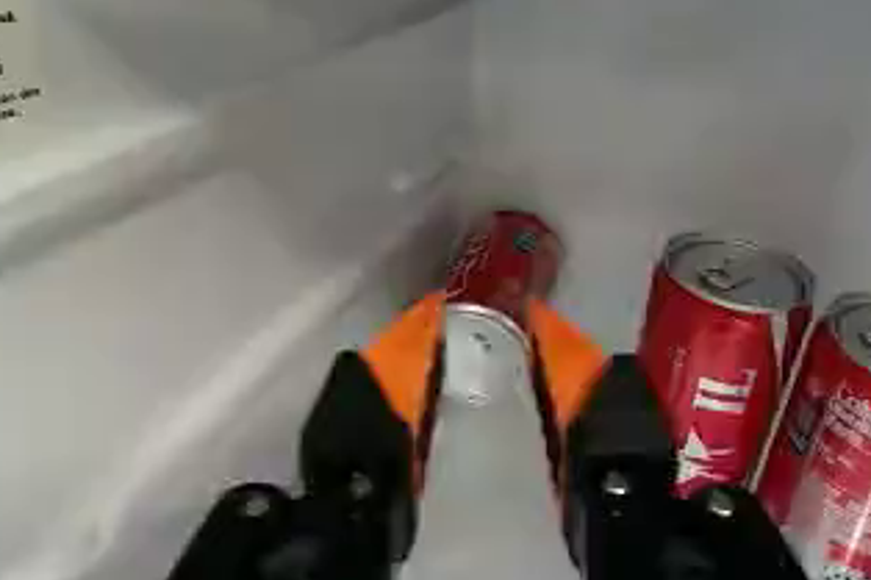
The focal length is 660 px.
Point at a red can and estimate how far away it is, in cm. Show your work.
Location: (730, 301)
Opposite edges: (638, 343), (781, 387)
Apparent size = √((781 − 638)² + (387 − 343)²) = 150 px
Real size ≈ 5.1 cm
Depth = focal length × real size ÷ apparent size = 660 × 5.1 ÷ 150 = 22.4 cm
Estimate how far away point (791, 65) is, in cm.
32.6
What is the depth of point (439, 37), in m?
0.317
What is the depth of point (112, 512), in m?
0.167
